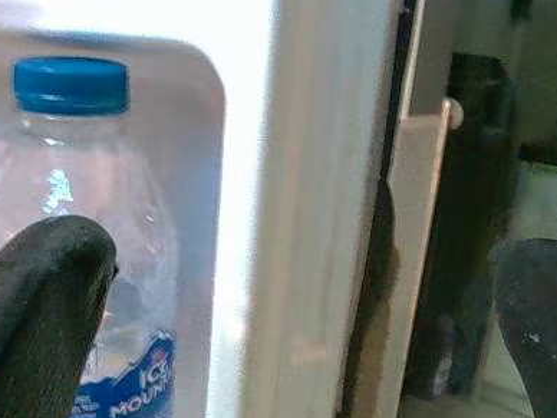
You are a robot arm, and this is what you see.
In three-dimensional space, how far apart are the spot at (171,384) and the spot at (65,186), in cm? Roughly is fine. Just the number. 7
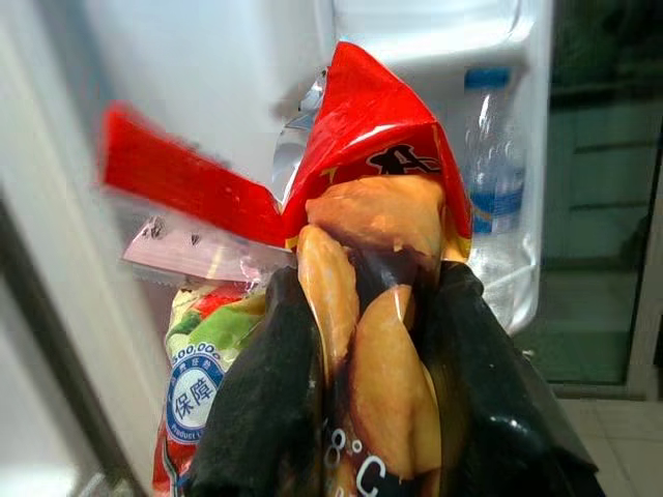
In three-dimensional space, how far apart are the spot at (599,406) and the spot at (352,327), in cm? Roughly is fine. Just the number. 112
